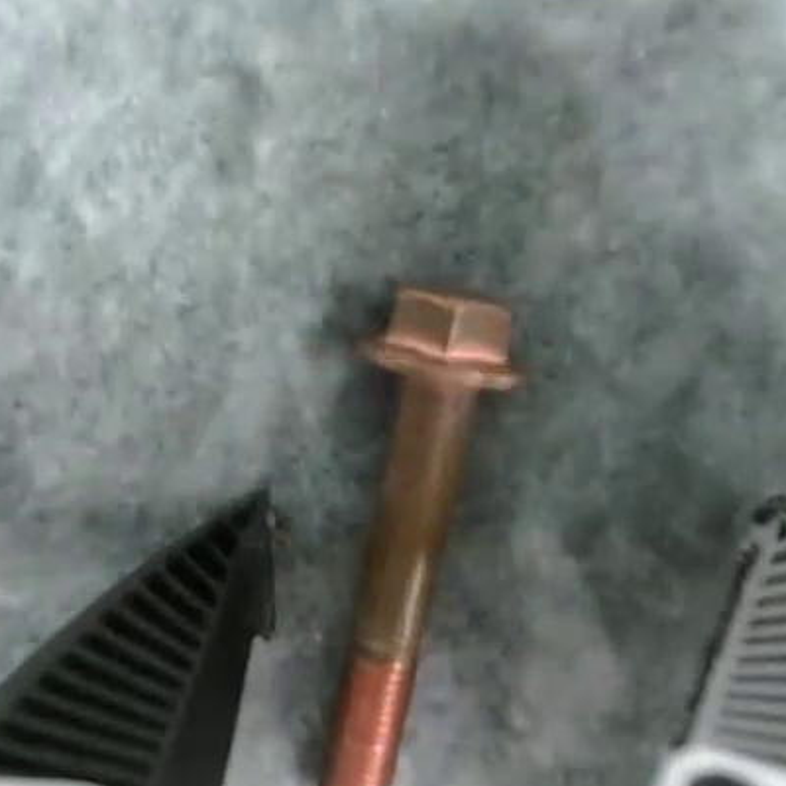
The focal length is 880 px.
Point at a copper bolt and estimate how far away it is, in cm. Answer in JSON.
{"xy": [413, 551], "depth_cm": 11.7}
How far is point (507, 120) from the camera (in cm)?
11.4
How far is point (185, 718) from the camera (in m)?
0.09
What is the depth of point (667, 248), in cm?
11.6
